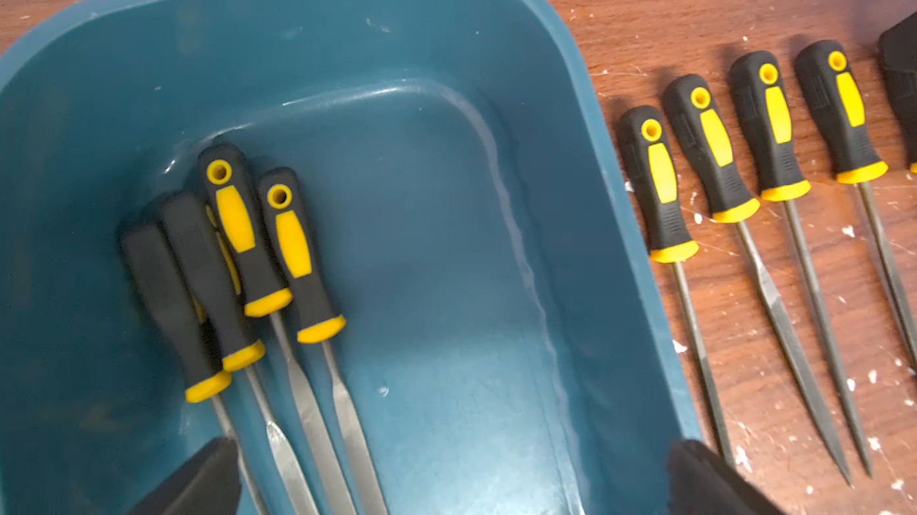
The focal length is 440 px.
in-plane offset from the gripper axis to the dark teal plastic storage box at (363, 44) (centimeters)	left by 3.2, then up by 6.1
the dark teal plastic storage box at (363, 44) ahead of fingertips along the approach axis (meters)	0.110
